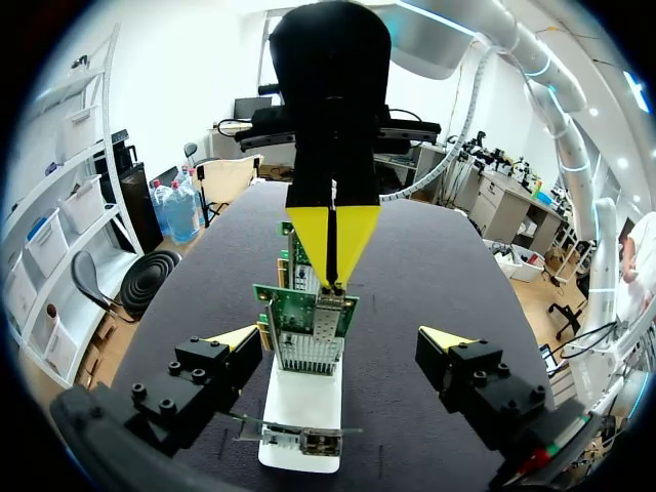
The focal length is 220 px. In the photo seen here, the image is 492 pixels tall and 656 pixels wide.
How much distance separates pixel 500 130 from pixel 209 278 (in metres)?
3.300

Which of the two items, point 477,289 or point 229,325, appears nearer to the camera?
point 229,325

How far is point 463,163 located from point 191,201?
266.4 centimetres

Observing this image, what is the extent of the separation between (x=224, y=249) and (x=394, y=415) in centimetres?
37.6

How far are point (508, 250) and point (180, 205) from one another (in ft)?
9.317

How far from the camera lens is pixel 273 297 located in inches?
5.14

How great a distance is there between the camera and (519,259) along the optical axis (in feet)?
4.795

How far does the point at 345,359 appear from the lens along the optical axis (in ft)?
0.783

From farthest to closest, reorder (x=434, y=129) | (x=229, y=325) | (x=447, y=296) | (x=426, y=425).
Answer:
(x=447, y=296), (x=229, y=325), (x=426, y=425), (x=434, y=129)

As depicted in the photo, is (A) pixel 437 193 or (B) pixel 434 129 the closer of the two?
(B) pixel 434 129

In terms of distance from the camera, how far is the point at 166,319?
22.7 centimetres

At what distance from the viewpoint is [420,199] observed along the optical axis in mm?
2708

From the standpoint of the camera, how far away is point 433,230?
0.513 m

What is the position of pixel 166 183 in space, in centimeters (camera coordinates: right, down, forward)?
(-170.6, -66.4, 156.9)

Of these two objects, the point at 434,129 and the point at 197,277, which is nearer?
the point at 434,129

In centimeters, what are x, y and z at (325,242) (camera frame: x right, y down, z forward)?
(-0.7, -0.4, 11.4)

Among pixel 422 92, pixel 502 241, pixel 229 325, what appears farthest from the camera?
pixel 422 92

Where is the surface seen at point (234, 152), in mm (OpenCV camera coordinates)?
(-1475, -1400, 2586)

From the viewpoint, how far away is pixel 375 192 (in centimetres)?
11.0

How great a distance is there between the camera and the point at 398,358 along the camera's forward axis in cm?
24.4

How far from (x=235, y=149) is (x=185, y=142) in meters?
0.915

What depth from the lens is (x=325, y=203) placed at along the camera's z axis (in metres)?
0.109

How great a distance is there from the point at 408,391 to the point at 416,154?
8.851 feet
